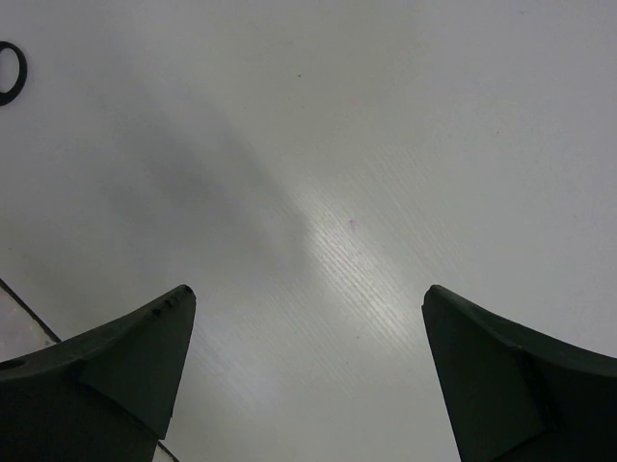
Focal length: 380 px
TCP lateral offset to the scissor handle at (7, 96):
Left 0.242 meters
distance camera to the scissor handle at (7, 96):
0.302 meters
